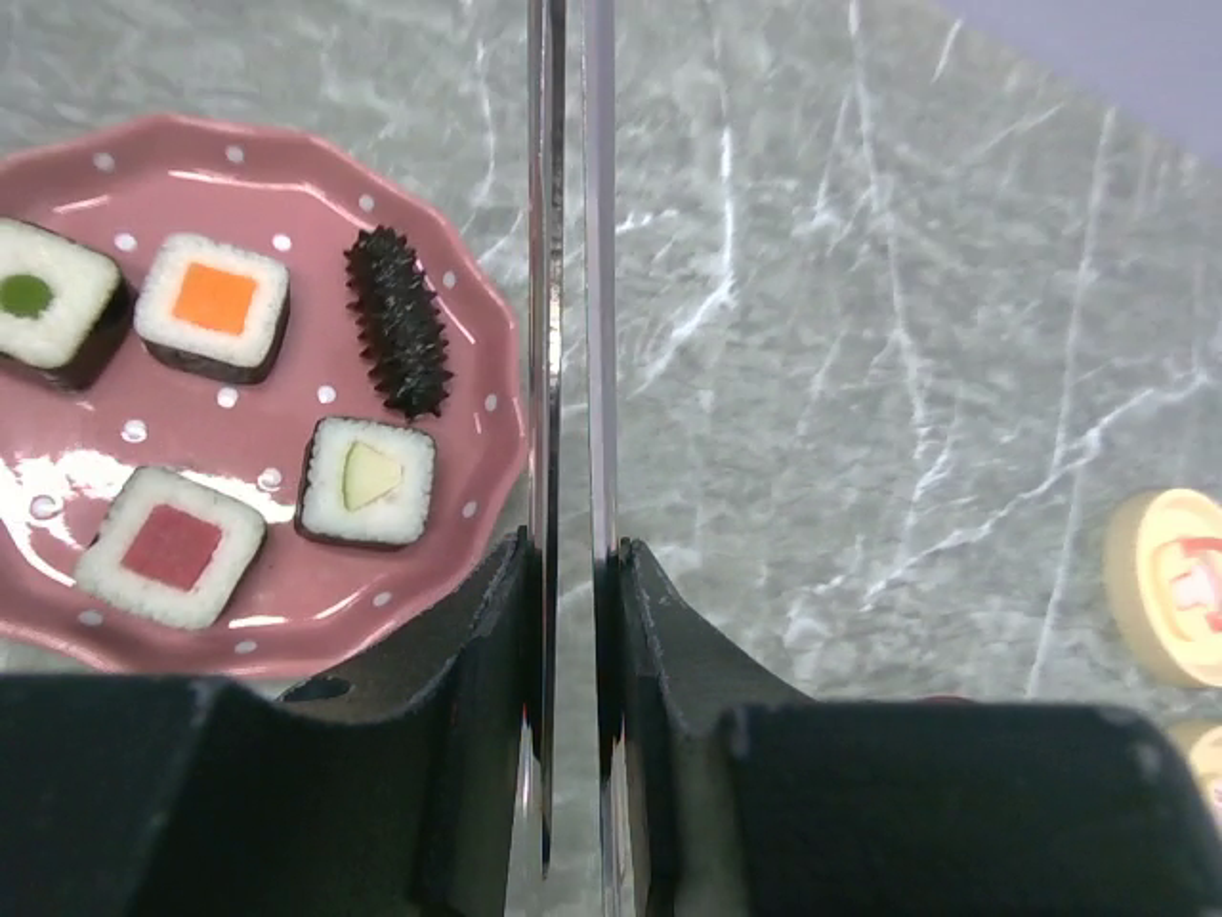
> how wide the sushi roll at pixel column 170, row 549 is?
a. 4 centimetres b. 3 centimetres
a.
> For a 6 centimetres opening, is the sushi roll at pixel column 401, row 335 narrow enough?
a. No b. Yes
b.
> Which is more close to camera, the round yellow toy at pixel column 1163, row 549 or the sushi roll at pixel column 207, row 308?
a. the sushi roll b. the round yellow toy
a.
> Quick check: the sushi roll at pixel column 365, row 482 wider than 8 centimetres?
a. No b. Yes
a.
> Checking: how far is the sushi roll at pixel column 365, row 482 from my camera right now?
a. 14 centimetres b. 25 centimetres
b.
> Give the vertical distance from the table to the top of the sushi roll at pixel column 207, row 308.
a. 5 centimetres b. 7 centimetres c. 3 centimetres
c.
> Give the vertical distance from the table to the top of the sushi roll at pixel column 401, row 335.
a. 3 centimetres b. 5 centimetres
a.
